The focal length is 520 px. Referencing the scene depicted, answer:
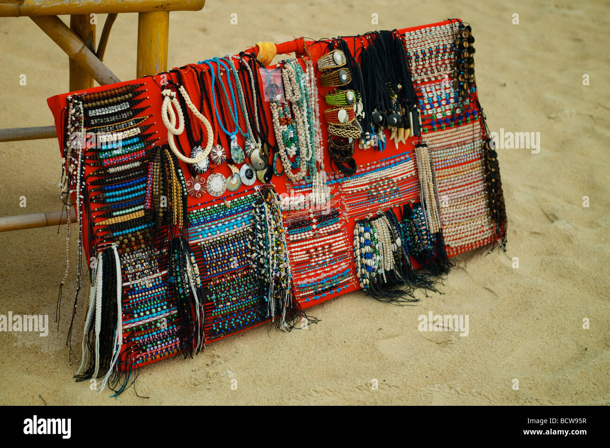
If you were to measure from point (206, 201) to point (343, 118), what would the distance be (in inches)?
28.3

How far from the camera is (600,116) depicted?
4.23 meters

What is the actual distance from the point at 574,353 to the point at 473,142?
1181mm

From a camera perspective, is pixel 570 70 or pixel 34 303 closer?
pixel 34 303

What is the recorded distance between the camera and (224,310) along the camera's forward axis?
2.31 metres

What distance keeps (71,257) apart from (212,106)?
1299mm

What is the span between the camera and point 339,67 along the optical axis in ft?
7.72

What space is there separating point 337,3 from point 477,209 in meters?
3.48

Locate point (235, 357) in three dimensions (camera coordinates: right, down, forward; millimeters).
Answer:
(-305, 590, 2279)

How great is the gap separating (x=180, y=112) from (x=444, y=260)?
1.58 meters

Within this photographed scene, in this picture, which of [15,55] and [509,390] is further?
[15,55]

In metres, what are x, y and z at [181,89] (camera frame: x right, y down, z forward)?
(-0.50, -0.55, 2.10)

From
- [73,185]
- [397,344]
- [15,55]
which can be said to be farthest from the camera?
[15,55]

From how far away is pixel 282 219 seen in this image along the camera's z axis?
237 cm

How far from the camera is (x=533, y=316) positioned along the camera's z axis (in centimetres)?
256

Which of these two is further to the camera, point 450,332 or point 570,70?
point 570,70

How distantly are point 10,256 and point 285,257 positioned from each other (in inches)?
60.3

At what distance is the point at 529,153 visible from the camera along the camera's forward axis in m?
3.86

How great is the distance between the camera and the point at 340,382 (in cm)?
219

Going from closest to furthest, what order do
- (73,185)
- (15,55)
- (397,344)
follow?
1. (73,185)
2. (397,344)
3. (15,55)

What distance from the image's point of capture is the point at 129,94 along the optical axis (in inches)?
79.4

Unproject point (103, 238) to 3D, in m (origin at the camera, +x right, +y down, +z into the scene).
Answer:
(-0.79, 0.06, 2.02)

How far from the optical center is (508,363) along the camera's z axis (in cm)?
231
